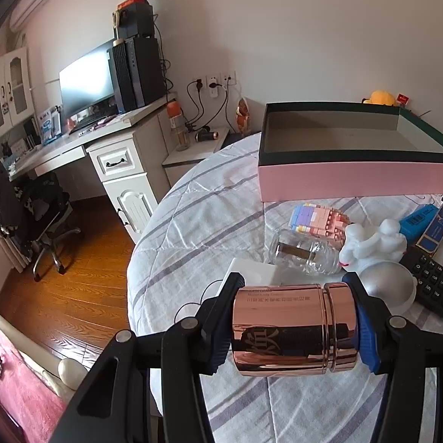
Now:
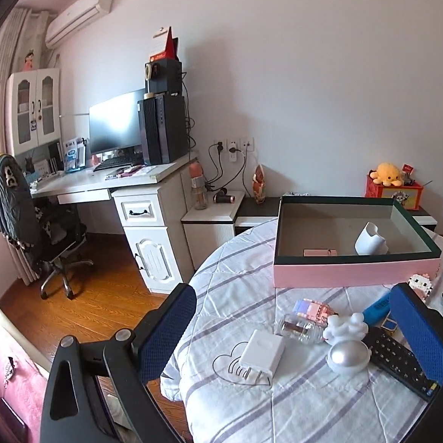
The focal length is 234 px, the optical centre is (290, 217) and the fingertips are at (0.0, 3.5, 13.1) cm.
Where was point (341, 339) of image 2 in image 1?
[370, 263]
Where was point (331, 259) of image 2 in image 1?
[335, 154]
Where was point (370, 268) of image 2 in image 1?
[387, 170]
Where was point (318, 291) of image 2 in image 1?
[322, 202]
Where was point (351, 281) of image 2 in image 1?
[365, 188]
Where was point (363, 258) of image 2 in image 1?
[377, 153]
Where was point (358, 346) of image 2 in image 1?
[398, 271]
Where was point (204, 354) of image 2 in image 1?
[162, 305]
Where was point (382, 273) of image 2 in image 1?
[402, 179]
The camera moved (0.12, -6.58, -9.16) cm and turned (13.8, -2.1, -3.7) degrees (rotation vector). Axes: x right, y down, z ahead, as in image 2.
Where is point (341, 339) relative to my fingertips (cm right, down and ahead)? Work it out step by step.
Match in image 1: (370, 263)
Lens distortion: too large to triangulate
Estimated depth ≈ 23.3 cm
Right of the camera ≈ 5.7 cm
Down from the camera ≈ 13.8 cm
Offset = (right, down, depth) − fingertips = (5.7, 13.8, 23.3) − (0.0, 3.5, 13.1) = (5.7, 10.3, 10.2) cm
Between the fingers? no
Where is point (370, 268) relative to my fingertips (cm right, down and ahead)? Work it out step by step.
Match in image 1: (387, 170)
Lens distortion: too large to triangulate
Estimated depth ≈ 34.0 cm
Right of the camera ≈ 12.3 cm
Down from the camera ≈ 7.9 cm
Offset = (right, down, depth) − fingertips = (12.3, 7.9, 34.0) − (0.0, 3.5, 13.1) = (12.3, 4.4, 20.9) cm
Between the fingers? no
